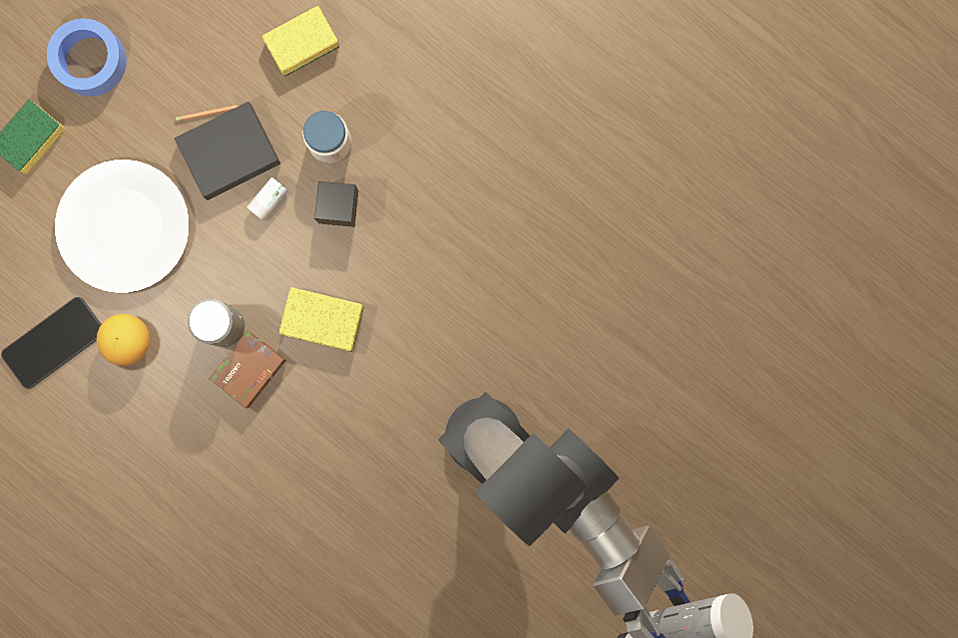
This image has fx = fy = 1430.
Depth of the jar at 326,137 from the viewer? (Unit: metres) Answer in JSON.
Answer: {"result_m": 2.1}
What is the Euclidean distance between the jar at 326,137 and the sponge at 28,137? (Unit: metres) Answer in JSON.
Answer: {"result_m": 0.5}
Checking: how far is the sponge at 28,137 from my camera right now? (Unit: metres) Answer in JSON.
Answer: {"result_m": 2.2}
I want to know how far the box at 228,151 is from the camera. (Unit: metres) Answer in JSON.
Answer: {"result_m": 2.2}
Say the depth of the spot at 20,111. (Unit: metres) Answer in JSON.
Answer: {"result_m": 2.2}
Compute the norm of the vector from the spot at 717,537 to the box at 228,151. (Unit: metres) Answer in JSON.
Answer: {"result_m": 1.0}
